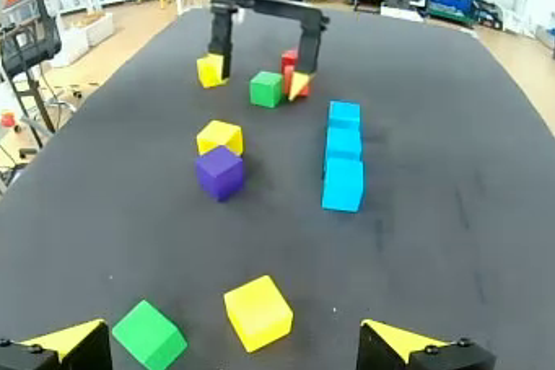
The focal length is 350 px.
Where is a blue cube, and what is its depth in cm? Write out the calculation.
Pixel: (342, 185)
Edge pixels: (342, 158), (342, 209)
Size in pixels = 209 − 158 = 51 px
Actual size ≈ 4.1 cm
Depth = focal length × actual size ÷ size in pixels = 350 × 4.1 ÷ 51 = 28.1 cm
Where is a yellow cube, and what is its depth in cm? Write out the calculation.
Pixel: (259, 313)
Edge pixels: (234, 325), (283, 300)
Size in pixels = √((283 − 234)² + (325 − 300)²) = 55 px
Actual size ≈ 3.1 cm
Depth = focal length × actual size ÷ size in pixels = 350 × 3.1 ÷ 55 = 19.7 cm
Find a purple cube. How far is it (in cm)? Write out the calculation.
Pixel: (220, 168)
Edge pixels: (205, 155), (238, 189)
Size in pixels = √((238 − 205)² + (189 − 155)²) = 47 px
Actual size ≈ 3.9 cm
Depth = focal length × actual size ÷ size in pixels = 350 × 3.9 ÷ 47 = 29.0 cm
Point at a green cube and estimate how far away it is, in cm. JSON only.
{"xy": [147, 334], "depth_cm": 18.0}
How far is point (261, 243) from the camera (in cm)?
25.8
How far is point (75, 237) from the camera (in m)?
0.273
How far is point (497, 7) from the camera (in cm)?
294.8
